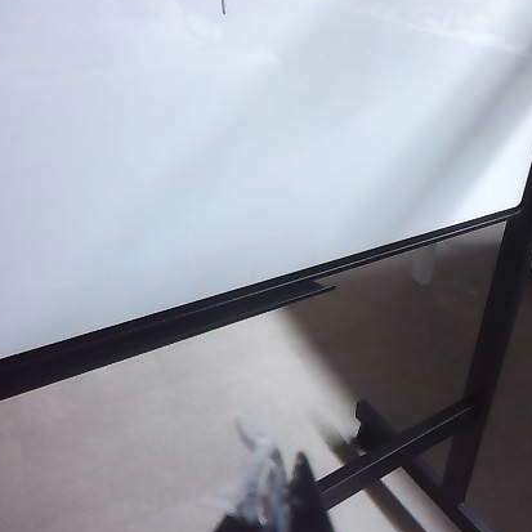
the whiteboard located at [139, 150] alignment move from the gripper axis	left: 134mm, down: 63mm
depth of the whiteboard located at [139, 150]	409mm
